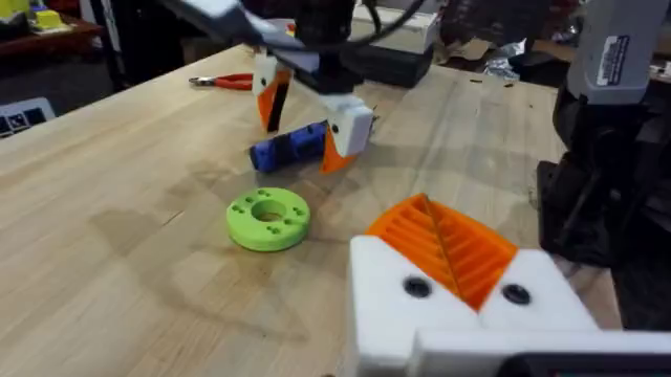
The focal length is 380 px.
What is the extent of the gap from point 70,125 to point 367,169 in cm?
44.8

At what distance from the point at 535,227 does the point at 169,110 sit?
57.1 centimetres

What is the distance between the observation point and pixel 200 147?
547 millimetres

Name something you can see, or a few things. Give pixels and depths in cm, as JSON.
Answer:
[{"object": "blue screwdriver", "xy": [288, 147], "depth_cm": 50.1}]

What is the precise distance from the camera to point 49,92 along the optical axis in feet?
8.888

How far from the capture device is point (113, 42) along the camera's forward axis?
2.622m

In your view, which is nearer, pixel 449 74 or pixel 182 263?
pixel 182 263

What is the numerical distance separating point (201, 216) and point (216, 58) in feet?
1.860

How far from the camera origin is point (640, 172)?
15.30 inches

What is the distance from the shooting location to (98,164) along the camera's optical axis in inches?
19.39

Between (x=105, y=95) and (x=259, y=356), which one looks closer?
(x=259, y=356)

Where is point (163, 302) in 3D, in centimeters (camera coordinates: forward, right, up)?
(33.3, -14.8, -9.6)

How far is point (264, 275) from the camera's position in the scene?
0.363 m

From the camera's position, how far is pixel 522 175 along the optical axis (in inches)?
21.52

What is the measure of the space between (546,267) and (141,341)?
299mm

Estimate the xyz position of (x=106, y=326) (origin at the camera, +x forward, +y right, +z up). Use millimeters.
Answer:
(310, -184, -109)

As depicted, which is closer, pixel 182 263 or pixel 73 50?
pixel 182 263

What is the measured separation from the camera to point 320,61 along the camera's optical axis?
0.406 metres
